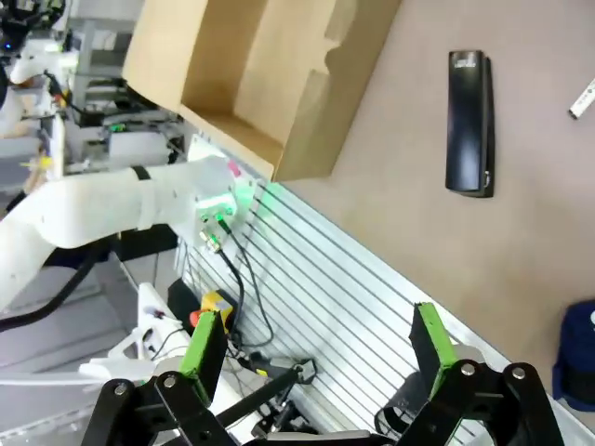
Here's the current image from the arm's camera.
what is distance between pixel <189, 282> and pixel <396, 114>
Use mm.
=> The segment joining pixel <189, 282> and pixel <396, 114> has a length of 752 millimeters.
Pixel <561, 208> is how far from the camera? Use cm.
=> The distance from the camera to pixel <561, 208> is 21.3 centimeters.
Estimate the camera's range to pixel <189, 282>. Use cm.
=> Relative to the camera, pixel <189, 282> sits at a depth of 88.9 centimeters.
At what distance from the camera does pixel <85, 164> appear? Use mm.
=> Seen from the camera, pixel <85, 164> lies at a depth of 1841 millimeters.
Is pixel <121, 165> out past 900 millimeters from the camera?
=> yep
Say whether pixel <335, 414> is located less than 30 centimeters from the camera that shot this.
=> nope
